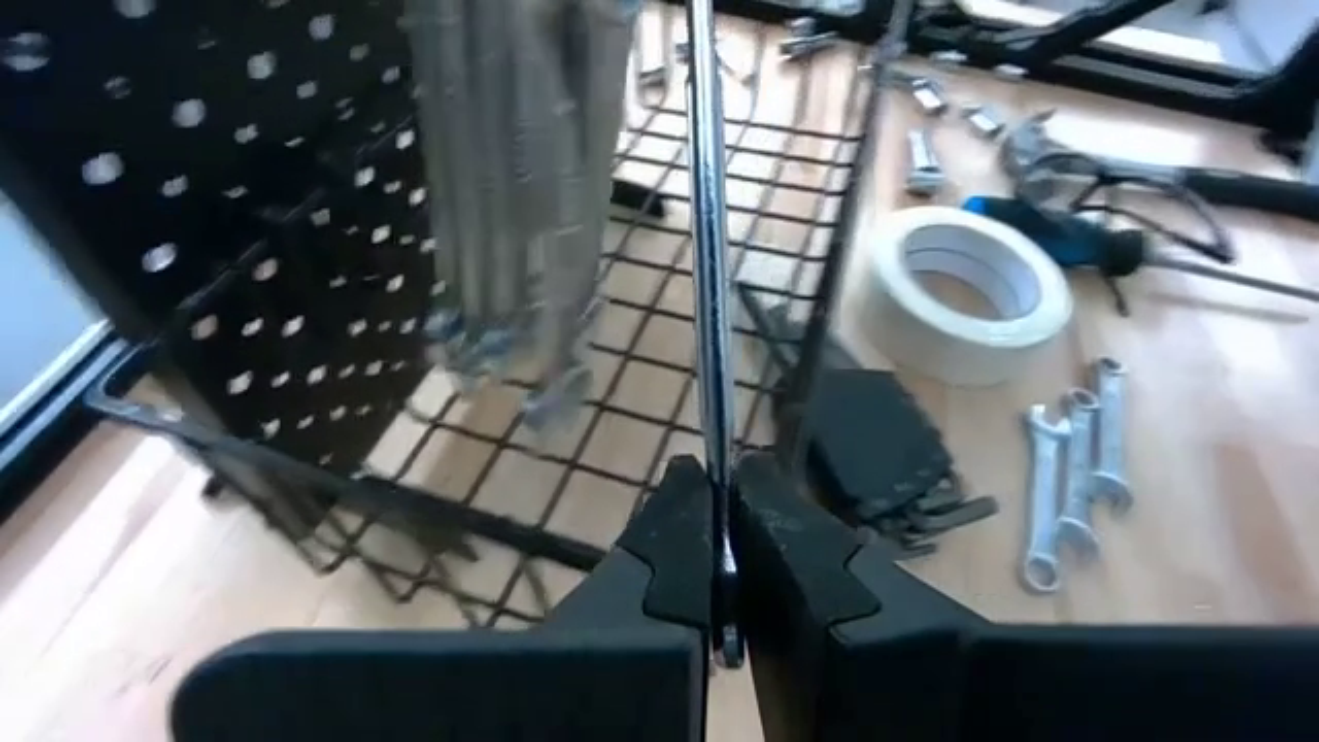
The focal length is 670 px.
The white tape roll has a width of 4.2 in.
